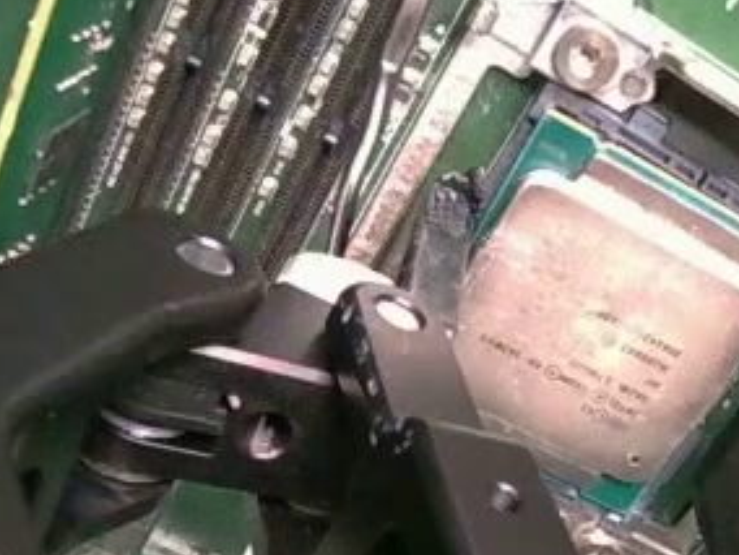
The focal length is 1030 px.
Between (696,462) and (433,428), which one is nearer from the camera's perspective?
(433,428)

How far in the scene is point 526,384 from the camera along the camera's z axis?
0.507 ft

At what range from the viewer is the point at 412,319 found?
11.3cm

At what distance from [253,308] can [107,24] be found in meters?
0.048

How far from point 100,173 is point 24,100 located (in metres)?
0.035

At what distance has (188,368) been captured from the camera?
10.2 cm

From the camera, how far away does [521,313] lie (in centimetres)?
15.0

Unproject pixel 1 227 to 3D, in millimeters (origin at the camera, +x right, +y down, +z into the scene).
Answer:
(-45, -6, 137)

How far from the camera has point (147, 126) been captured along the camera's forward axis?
0.153m

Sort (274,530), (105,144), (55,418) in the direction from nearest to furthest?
1. (55,418)
2. (274,530)
3. (105,144)

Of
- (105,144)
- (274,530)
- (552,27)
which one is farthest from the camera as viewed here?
(105,144)

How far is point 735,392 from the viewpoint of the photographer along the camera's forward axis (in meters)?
0.156

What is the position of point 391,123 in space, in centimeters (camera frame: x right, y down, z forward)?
(0.4, -2.1, 14.8)

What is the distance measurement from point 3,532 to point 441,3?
9.6 centimetres

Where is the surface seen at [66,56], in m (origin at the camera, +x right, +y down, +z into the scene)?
(-0.034, -0.025, 0.128)

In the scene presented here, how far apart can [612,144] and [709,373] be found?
38mm

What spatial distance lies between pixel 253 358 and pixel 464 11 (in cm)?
6.2

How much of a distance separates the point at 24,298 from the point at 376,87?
2.69 inches

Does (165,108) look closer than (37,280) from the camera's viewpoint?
No

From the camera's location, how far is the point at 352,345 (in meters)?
0.107

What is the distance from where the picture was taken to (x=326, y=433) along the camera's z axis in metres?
0.106

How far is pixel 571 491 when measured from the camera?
0.541 ft

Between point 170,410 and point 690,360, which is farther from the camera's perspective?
point 690,360
